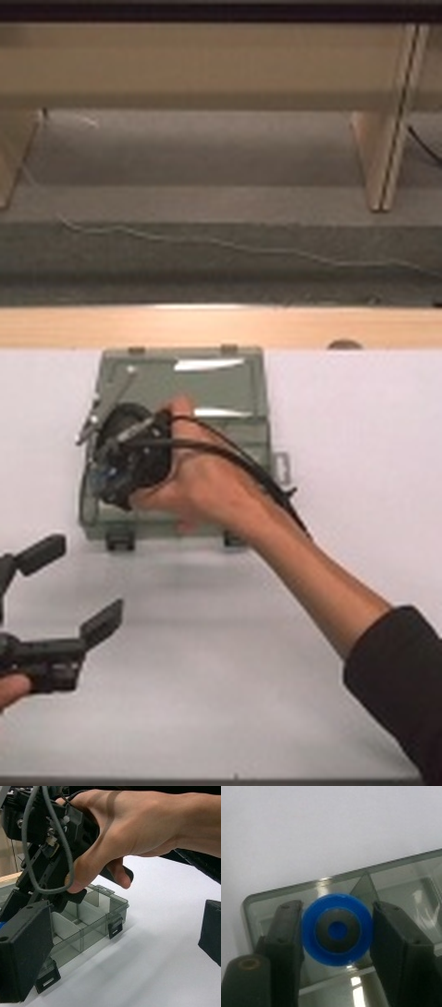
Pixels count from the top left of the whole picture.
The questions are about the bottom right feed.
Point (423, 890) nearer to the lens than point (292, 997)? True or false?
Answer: false
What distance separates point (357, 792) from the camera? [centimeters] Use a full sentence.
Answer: The picture puts point (357, 792) at a depth of 20.7 centimetres.
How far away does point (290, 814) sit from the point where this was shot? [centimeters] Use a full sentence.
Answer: From where the picture was taken, point (290, 814) is about 19.0 centimetres away.
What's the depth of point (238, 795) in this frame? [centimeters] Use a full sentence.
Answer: The distance between the camera and point (238, 795) comes out to 18.8 centimetres.
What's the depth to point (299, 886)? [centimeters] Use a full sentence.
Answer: The z-distance from the camera to point (299, 886) is 13.1 centimetres.
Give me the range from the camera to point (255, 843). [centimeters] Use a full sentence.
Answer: The estimated depth of point (255, 843) from the camera is 17.8 centimetres.
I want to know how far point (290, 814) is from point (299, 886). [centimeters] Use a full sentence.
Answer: Between point (290, 814) and point (299, 886), the distance is 8.2 centimetres.
